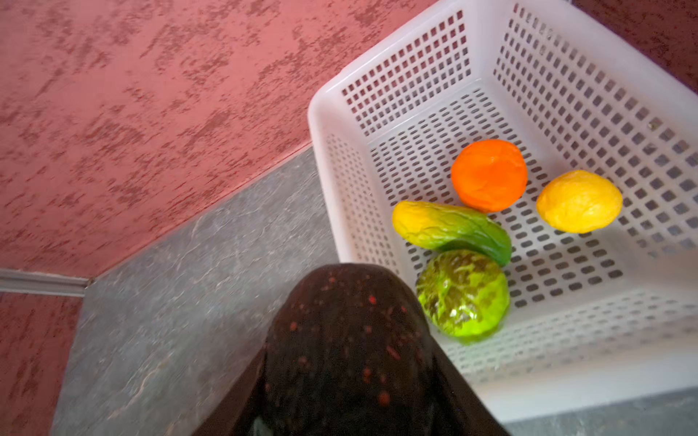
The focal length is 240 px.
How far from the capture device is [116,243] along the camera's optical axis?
596 mm

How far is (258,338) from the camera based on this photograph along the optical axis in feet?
1.217

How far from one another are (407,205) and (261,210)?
0.291 metres

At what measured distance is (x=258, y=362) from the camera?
0.072 m

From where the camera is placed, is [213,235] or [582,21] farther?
[213,235]

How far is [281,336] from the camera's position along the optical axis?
0.227ft

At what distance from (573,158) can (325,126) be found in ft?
0.886

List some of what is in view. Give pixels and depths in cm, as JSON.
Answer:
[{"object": "perforated white basket", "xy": [377, 86], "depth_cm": 33.1}, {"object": "dark red-speckled fruit", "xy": [348, 331], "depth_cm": 6.4}]

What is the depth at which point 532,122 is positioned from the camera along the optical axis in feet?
0.915

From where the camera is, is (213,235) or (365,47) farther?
(213,235)

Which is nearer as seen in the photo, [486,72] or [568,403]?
[568,403]

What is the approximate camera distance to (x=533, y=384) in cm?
14.9

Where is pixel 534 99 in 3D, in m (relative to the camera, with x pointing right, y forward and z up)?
(0.208, 0.268, 0.117)

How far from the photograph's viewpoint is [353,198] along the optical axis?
291mm

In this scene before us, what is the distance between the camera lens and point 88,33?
0.885ft

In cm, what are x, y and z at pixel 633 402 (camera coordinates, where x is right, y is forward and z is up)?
(23.3, 19.7, -14.2)

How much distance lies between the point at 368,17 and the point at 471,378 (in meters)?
0.395

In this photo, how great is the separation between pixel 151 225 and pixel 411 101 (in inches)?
24.30
